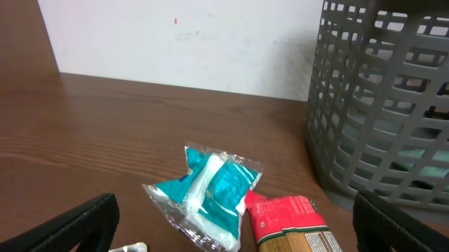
How much should the hand move in the plane normal to the approach direction to point right at the red pack at pixel (x=291, y=220)?
Options: left by 0.07 metres, up by 0.13 metres | left by 0.07 metres, down by 0.13 metres | right by 0.07 metres, down by 0.13 metres | right by 0.07 metres, up by 0.13 metres
Answer: right by 0.07 metres, down by 0.13 metres
how much distance between gripper fingers and the blue pack at pixel (x=210, y=192)
Options: 0.16 metres | 0.25 metres
Answer: 0.16 metres
How far does the TCP still need to travel forward to reach the level of the red pack at pixel (x=291, y=220)?
Options: 0.19 metres | 0.35 metres | 0.64 metres | 0.10 metres
Answer: 0.10 metres
